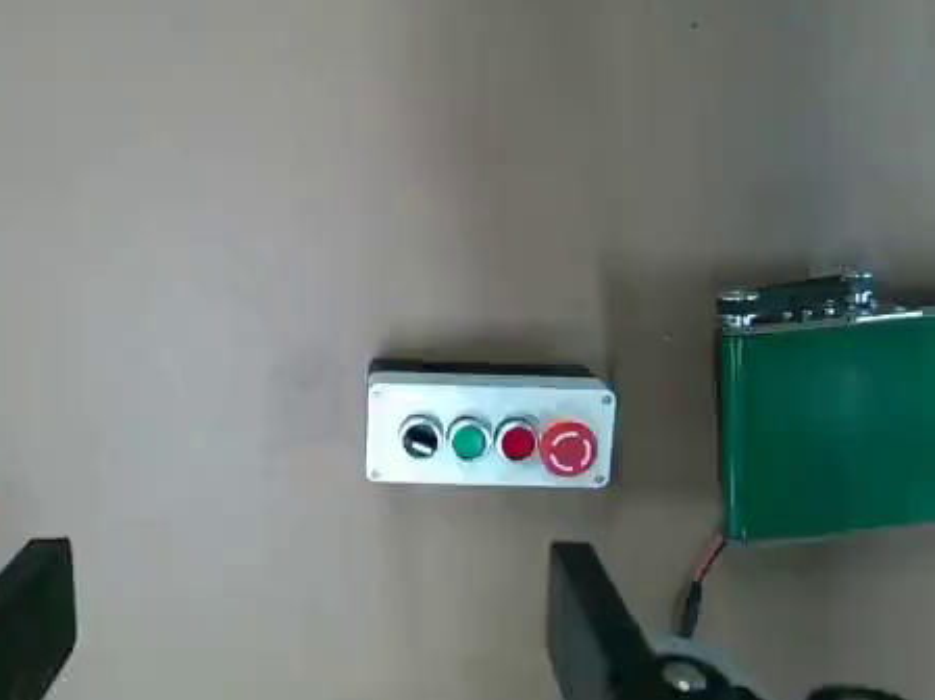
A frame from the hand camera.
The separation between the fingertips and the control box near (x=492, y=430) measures 41.1 cm.
